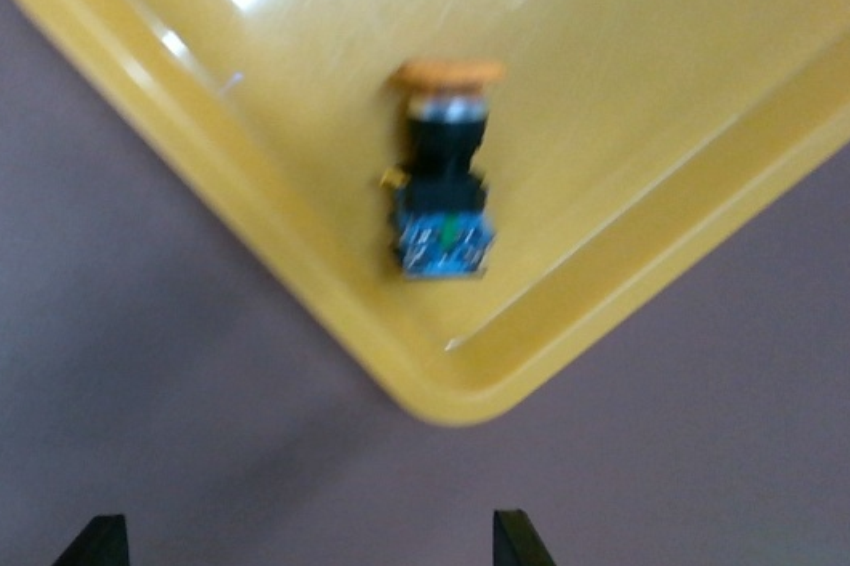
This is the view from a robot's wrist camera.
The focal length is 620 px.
Input: Teleop question: on the wrist feed, do I drive up or down to aim at the shallow yellow plastic tray at [671, 101]?
Output: up
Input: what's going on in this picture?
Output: a gripper's two dark fingertips show at the bottom edge, below a yellow tray on a greyish-purple surface holding a small device with an orange top, a black middle and a blue end.
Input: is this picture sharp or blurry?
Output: pretty blurry
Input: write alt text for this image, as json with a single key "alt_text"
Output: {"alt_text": "a small part with an orange cap, black body and blue base lying in the corner of a yellow tray, seen from above"}
Input: How far is the shallow yellow plastic tray at [671, 101] displaced sideways from the gripper fingers in mm?
Output: right 147
Input: what depth is the shallow yellow plastic tray at [671, 101] at
[mm]
Output: 260
